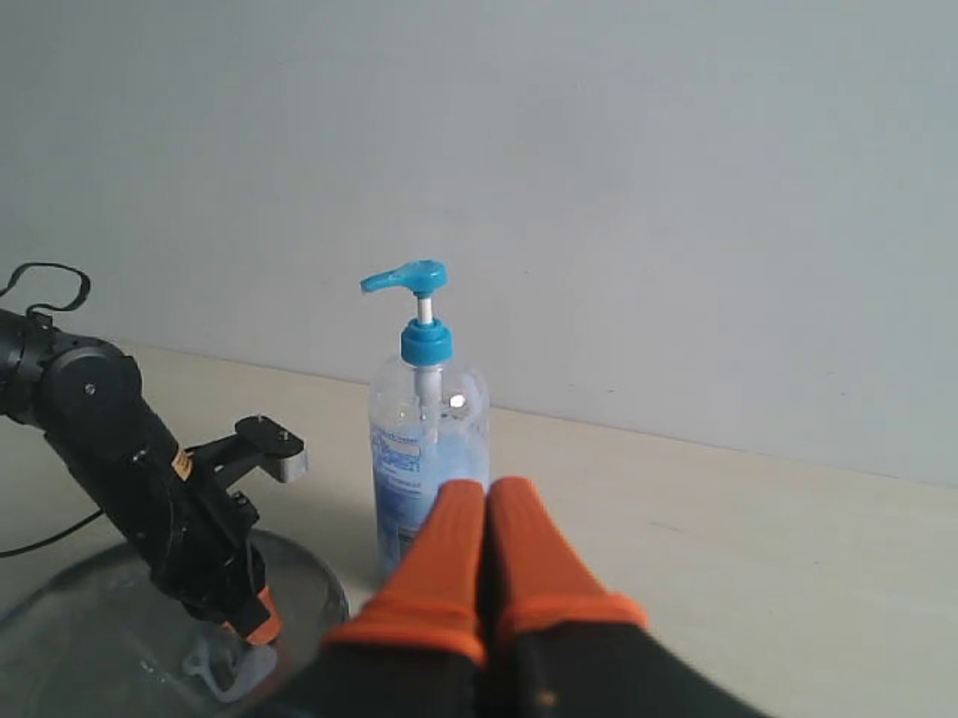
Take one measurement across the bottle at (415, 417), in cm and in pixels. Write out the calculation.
True size ≈ 8.5 cm
Edge pixels: (370, 420), (488, 413)
Size in the image = √((488 - 370)² + (420 - 413)²) = 118 px
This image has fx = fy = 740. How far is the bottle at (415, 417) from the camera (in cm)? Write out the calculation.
Depth = focal length · true size / size in the image = 740 · 8.5 / 118 = 53.3 cm
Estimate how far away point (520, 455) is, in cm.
74.6
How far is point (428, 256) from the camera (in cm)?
77.6
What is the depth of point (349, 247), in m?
0.805
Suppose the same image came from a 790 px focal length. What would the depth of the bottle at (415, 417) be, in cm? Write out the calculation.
Depth = focal length · true size / size in the image = 790 · 8.5 / 118 = 56.9 cm
